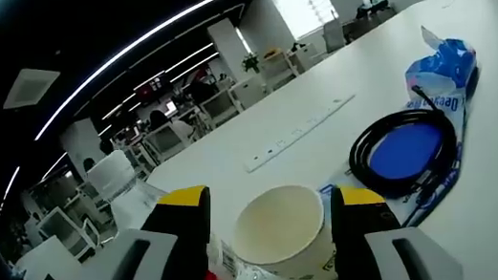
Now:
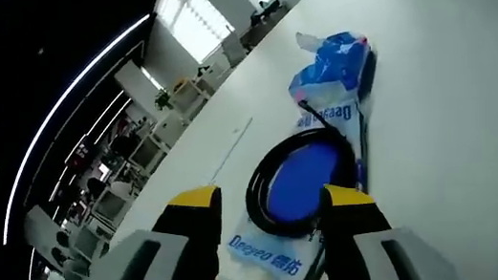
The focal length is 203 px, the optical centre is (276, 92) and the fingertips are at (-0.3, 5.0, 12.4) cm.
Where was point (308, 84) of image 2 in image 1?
[425, 72]
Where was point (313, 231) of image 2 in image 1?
[410, 194]
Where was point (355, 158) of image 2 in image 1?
[456, 142]
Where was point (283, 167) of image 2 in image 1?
[387, 137]
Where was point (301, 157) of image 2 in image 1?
[406, 132]
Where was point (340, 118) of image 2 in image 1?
[448, 108]
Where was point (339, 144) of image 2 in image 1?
[444, 127]
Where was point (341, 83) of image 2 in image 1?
[452, 80]
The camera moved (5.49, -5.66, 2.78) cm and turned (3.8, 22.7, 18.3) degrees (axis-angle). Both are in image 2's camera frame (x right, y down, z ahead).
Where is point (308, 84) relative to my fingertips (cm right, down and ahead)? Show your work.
Match in image 1: (425, 72)
Lens distortion: too large to triangulate
Depth ≈ 31.0 cm
Right of the camera = (x − centre x) × depth ÷ focal length = (308 − 276) × 31.0 ÷ 203 = 4.9 cm
Down from the camera = (y − centre y) × depth ÷ focal length = (84 − 92) × 31.0 ÷ 203 = -1.2 cm
Offset = (right, down, depth) − fingertips = (4.9, -1.2, 31.0) − (-0.3, 5.0, 12.4) = (5.2, -6.2, 18.6) cm
If I closed now, would that point be between the fingertips? no
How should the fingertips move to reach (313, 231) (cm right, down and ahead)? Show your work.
Match in image 1: (410, 194)
Lens distortion: too large to triangulate
Depth ≈ 15.6 cm
Right of the camera ≈ 3.5 cm
Down from the camera ≈ 13.1 cm
Offset = (right, down, depth) − fingertips = (3.5, 13.1, 15.6) − (-0.3, 5.0, 12.4) = (3.8, 8.1, 3.2) cm
If I closed now, would that point be between the fingertips? no
